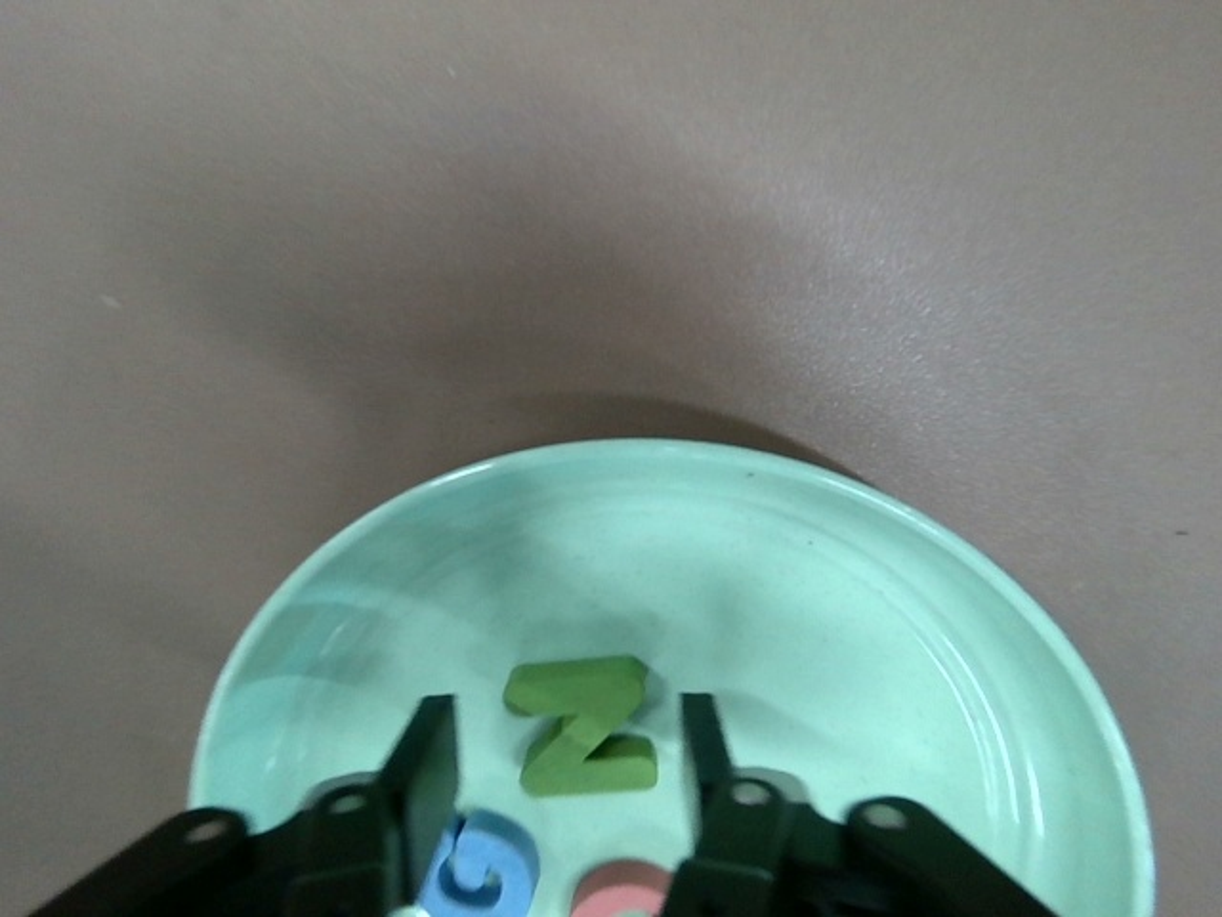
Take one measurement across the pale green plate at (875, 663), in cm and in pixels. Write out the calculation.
Physical size ≈ 17.1 cm
Opposite edges: (222, 676), (1091, 679)
Size in the image = √((1091 - 222)² + (679 - 676)²) = 869 px
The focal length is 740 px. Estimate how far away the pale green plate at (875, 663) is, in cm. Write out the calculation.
Depth = focal length × physical size / size in the image = 740 × 17.1 / 869 = 14.6 cm
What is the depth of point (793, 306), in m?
0.146
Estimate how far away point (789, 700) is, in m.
0.157
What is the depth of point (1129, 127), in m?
0.134
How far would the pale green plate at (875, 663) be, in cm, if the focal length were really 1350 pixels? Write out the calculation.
Depth = focal length × physical size / size in the image = 1350 × 17.1 / 869 = 26.6 cm
